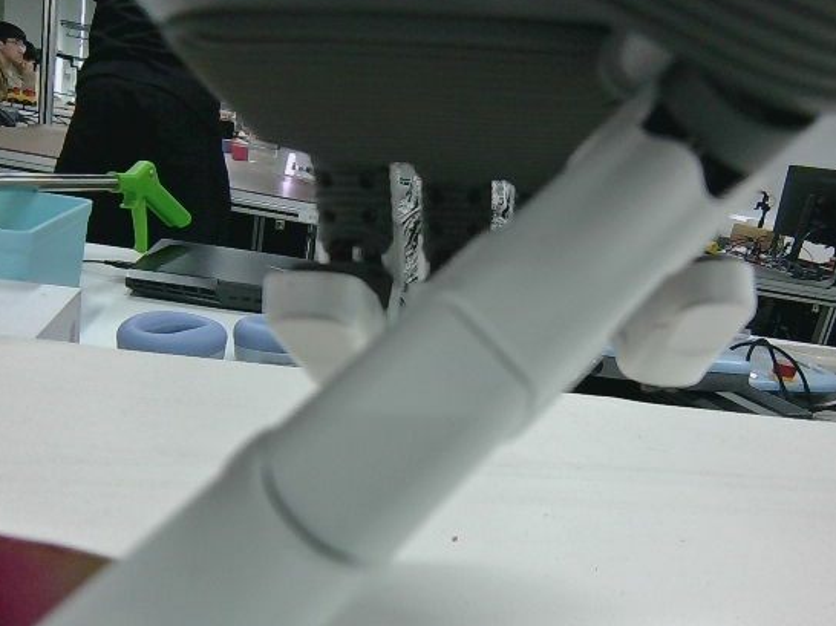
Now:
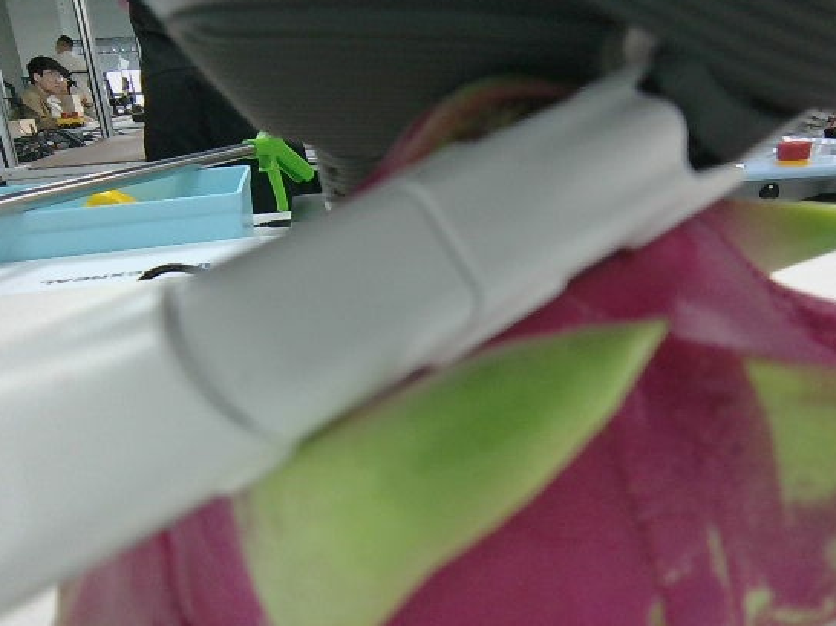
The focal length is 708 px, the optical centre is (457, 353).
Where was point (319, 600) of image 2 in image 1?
out of view
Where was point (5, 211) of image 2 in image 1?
out of view
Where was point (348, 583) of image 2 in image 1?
out of view
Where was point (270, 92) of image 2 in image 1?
on the gripper
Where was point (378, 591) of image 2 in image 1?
out of view
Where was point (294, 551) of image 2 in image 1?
out of view
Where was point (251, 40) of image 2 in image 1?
on the gripper
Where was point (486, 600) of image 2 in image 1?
out of view
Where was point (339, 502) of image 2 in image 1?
out of view
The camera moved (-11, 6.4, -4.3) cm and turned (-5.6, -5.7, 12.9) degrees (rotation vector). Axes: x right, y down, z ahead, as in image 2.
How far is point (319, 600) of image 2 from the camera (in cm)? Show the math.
Same point in image 1: out of view, so can't triangulate
Depth ≈ 6.9 cm
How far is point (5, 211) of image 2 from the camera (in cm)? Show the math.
Same point in image 1: out of view, so can't triangulate
Depth ≈ 58.3 cm
